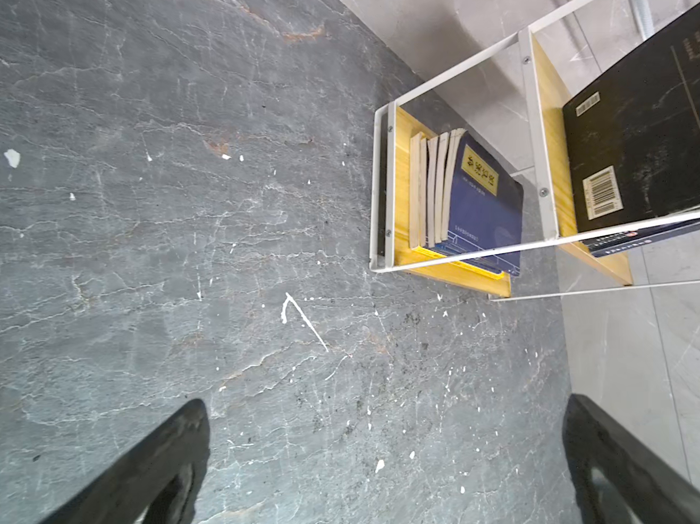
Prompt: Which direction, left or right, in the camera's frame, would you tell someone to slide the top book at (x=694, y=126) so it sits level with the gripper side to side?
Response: left

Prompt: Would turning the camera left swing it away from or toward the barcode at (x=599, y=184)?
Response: away from

